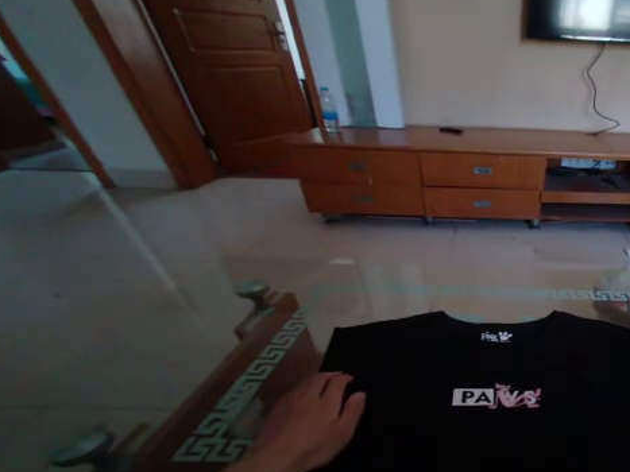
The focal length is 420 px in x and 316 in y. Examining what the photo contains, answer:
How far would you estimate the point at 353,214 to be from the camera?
1905mm

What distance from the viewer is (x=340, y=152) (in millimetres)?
1729

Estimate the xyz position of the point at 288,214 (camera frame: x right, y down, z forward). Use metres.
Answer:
(-0.100, -0.120, 2.112)

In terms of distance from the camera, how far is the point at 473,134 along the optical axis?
172.4 cm

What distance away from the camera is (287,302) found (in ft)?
3.037

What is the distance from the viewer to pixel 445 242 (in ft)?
5.832

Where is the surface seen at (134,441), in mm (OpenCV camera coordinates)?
(-215, 351, 650)

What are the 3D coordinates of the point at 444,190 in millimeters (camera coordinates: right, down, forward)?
(456, -242, 1598)

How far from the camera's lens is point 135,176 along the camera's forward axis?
2440 mm

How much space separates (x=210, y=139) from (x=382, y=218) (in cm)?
100.3

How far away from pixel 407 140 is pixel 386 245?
2.000 ft

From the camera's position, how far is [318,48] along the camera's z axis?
1777 mm

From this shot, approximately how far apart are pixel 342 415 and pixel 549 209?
4.659 ft

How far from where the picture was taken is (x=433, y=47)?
1640 millimetres

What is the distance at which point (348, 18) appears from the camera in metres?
1.672

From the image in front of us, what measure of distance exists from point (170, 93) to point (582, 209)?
1.815 meters
